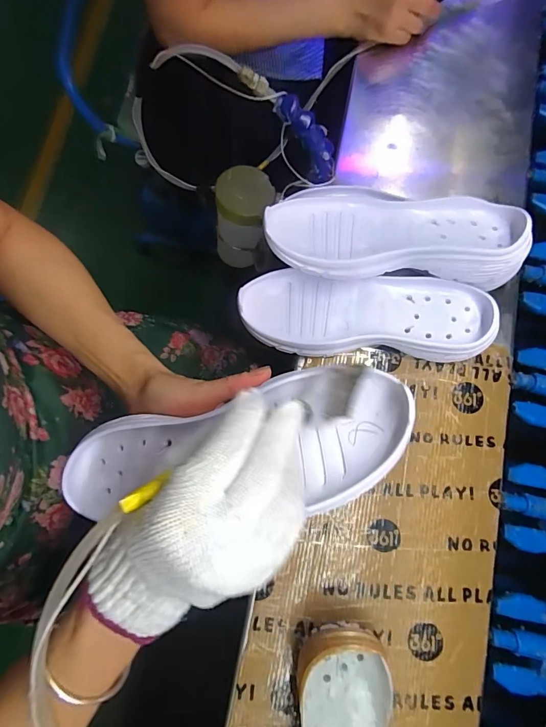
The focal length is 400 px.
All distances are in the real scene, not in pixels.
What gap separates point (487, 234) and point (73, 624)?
18.84 inches

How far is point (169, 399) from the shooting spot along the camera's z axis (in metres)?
0.306

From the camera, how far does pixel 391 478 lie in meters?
0.415

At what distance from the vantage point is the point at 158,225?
3.561 feet

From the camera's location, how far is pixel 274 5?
0.485m

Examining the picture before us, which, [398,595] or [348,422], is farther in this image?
[398,595]

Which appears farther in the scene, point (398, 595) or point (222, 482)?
point (398, 595)

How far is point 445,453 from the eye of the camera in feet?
1.380

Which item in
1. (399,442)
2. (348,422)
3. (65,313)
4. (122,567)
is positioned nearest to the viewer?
(122,567)

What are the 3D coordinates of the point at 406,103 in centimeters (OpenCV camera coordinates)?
(16.7, -32.5, 50.1)

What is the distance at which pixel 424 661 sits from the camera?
38.3 centimetres

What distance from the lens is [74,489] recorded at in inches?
12.18

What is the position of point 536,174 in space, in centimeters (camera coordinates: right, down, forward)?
(34.3, -24.6, 52.1)

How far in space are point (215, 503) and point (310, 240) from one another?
0.300 metres

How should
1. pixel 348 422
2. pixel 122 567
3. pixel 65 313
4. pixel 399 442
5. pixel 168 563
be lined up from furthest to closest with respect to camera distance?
1. pixel 65 313
2. pixel 348 422
3. pixel 399 442
4. pixel 122 567
5. pixel 168 563

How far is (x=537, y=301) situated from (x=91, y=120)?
2.554 ft

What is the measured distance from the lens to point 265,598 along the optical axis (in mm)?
389

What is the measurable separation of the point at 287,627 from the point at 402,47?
0.690m

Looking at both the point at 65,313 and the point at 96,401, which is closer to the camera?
the point at 65,313

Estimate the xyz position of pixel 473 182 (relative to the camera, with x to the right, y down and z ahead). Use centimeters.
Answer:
(24.0, -21.7, 47.9)

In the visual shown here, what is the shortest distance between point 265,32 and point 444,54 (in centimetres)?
23.4

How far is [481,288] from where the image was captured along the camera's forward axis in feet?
1.359

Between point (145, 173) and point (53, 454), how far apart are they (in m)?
0.751
